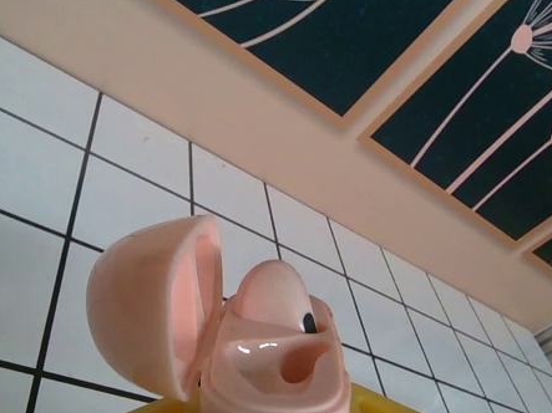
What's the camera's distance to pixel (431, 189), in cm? 61.5 cm.
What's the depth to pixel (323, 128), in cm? 53.4 cm.
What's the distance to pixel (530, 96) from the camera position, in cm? 54.7 cm.
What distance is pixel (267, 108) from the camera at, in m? 0.508 m.
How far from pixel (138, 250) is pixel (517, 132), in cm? 59.4 cm.
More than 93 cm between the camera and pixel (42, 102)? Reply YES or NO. NO.
